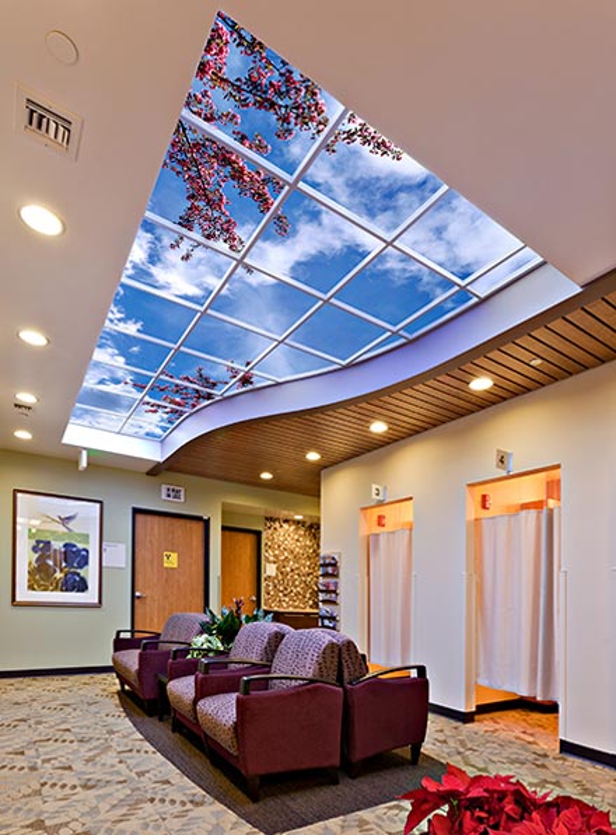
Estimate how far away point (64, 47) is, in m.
1.951
